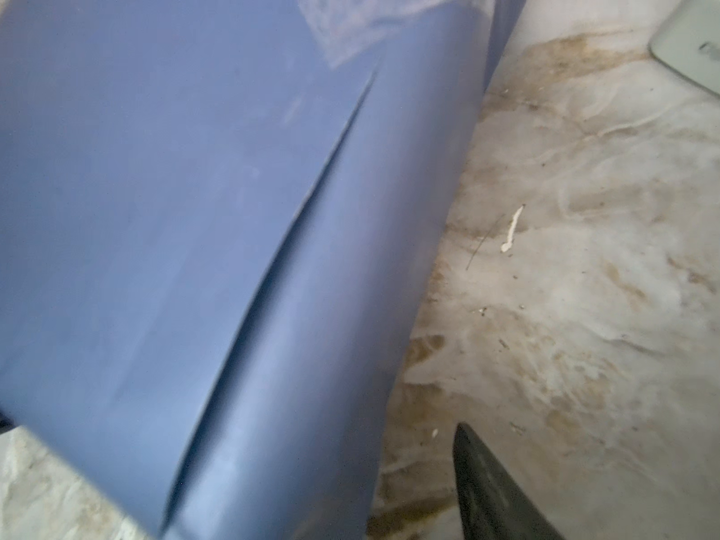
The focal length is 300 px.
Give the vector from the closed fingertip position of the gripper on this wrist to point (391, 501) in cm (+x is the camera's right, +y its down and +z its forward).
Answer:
(1.0, 2.7, 1.3)

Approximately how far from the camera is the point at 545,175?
0.386ft

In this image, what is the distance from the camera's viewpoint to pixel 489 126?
127 mm

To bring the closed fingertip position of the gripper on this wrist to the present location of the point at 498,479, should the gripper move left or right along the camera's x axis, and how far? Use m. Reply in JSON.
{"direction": "right", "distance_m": 0.031}

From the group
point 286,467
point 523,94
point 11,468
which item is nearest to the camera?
point 286,467

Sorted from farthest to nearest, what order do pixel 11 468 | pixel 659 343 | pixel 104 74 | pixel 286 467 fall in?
1. pixel 11 468
2. pixel 659 343
3. pixel 104 74
4. pixel 286 467

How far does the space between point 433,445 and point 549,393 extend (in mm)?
44

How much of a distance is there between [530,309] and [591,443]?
43 millimetres

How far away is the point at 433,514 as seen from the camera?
104mm

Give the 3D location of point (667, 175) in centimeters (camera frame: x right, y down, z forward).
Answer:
(11.3, -3.2, 10.7)

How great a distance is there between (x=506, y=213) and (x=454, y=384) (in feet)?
0.213

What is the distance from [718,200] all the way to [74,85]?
19.0 centimetres

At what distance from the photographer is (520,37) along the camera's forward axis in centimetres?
13.2

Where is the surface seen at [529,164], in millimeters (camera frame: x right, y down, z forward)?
(68, -40, 120)

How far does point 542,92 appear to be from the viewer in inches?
4.91

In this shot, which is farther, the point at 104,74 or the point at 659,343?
the point at 659,343

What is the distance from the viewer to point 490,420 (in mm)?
105

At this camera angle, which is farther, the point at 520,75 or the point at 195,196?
the point at 520,75

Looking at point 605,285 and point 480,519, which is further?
point 605,285

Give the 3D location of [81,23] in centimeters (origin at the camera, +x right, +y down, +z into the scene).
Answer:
(-6.5, -5.4, 7.1)

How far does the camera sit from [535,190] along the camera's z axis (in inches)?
4.63

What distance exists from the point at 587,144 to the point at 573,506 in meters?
0.120

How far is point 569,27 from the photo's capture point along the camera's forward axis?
5.02 inches

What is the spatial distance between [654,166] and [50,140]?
18.0 cm

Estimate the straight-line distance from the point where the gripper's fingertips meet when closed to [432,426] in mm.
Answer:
29

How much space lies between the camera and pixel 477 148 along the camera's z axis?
12.7cm

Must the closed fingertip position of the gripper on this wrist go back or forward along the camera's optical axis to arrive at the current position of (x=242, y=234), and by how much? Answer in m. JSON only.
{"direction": "back", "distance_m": 0.047}
